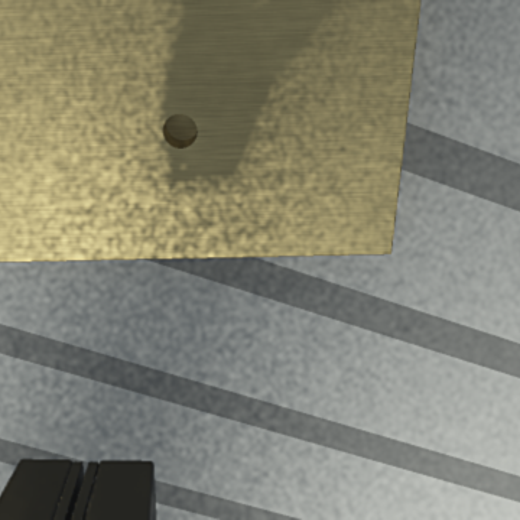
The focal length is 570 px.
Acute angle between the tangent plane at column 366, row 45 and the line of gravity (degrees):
90 deg
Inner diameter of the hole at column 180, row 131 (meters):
0.009 m
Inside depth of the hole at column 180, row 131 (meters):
0.008 m
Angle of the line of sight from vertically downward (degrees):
28 deg
